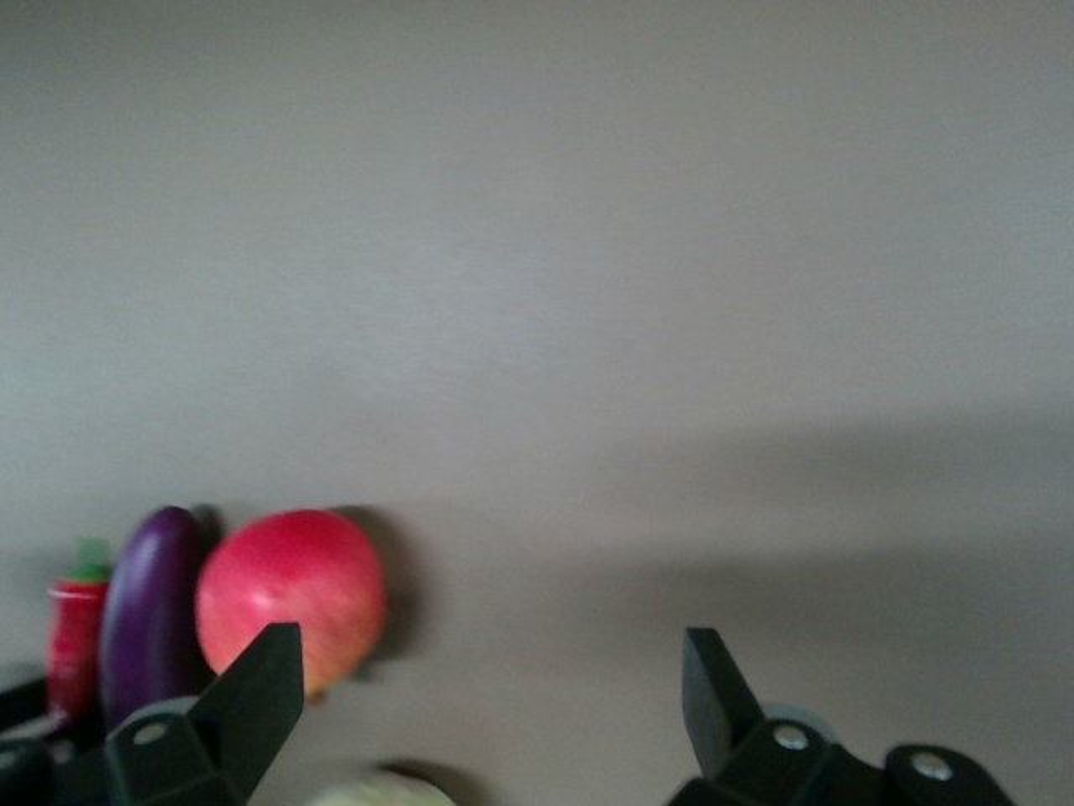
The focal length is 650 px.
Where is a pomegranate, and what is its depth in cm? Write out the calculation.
Location: (304, 566)
Edges: (201, 571), (384, 623)
Size in the image = sqrt((384 - 201)**2 + (623 - 571)**2) = 190 px
True size ~ 7.8 cm
Depth = focal length * true size / size in the image = 650 * 7.8 / 190 = 26.7 cm
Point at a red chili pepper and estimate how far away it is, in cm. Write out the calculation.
Location: (72, 675)
Edges: (67, 720), (83, 539)
Size in the image = sqrt((83 - 67)**2 + (720 - 539)**2) = 182 px
True size ~ 9.0 cm
Depth = focal length * true size / size in the image = 650 * 9.0 / 182 = 32.1 cm
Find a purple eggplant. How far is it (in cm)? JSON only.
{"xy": [151, 654], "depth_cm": 30.2}
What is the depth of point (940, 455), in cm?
25.9
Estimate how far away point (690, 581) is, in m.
0.282
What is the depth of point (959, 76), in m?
0.251
